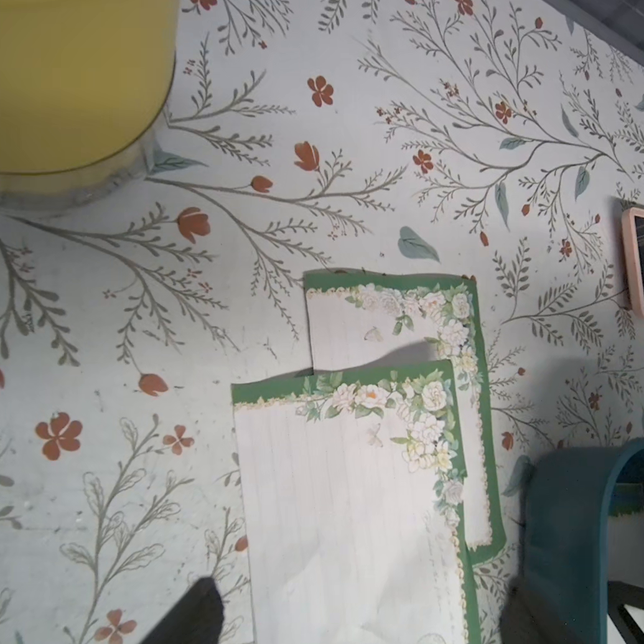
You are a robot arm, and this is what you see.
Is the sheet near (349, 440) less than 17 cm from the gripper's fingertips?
yes
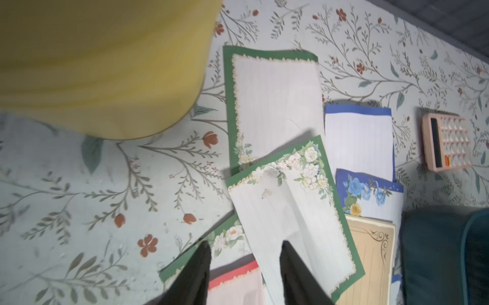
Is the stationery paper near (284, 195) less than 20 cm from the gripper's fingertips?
yes
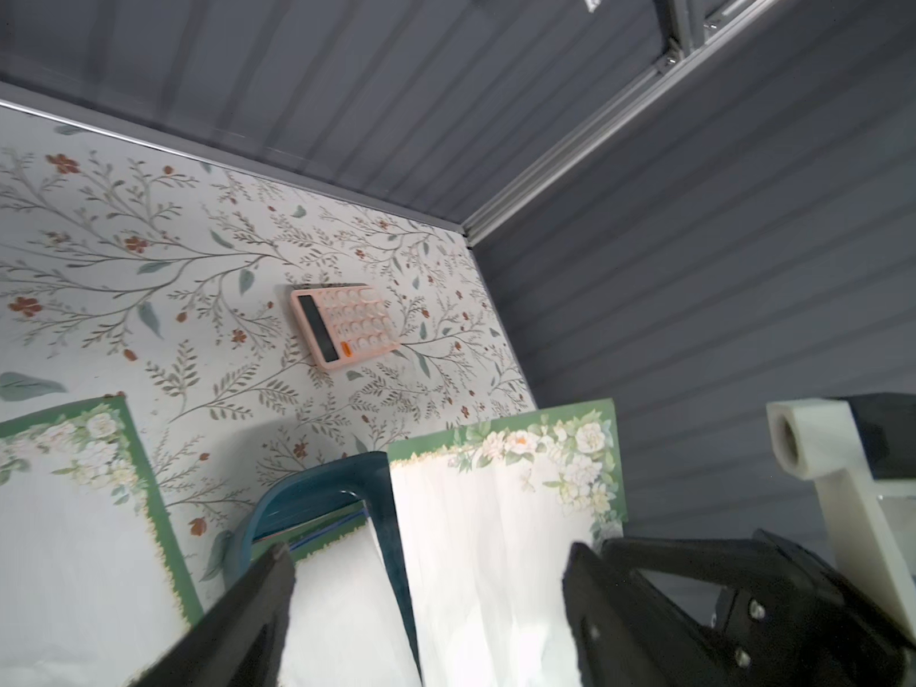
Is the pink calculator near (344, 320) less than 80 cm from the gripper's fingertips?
yes
